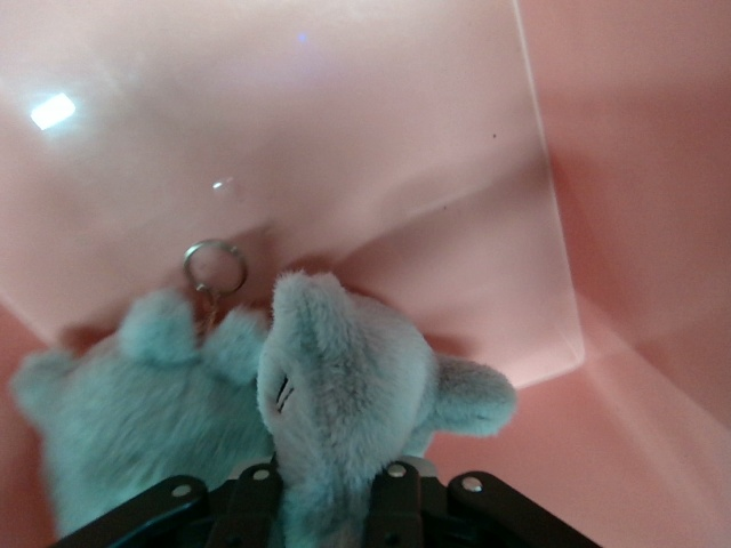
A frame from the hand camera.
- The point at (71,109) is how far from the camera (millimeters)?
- 141 mm
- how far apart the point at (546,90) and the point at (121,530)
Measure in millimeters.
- 162 mm
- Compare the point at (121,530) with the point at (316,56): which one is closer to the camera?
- The point at (121,530)
